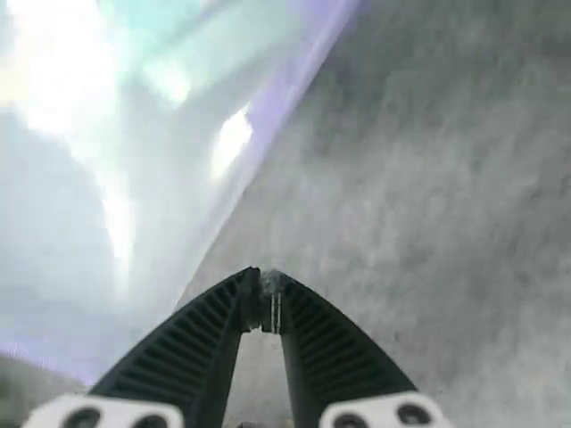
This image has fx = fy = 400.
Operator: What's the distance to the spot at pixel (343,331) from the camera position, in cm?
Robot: approx. 10.2 centimeters
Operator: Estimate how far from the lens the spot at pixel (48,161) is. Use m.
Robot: approx. 0.159 meters
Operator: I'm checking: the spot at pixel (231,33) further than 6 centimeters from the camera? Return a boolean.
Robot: true
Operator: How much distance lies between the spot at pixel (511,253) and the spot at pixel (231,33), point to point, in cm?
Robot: approx. 15.1 centimeters
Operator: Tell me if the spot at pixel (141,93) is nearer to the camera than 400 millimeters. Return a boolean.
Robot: true
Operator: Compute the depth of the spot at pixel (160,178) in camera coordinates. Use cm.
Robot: approx. 16.3 centimeters
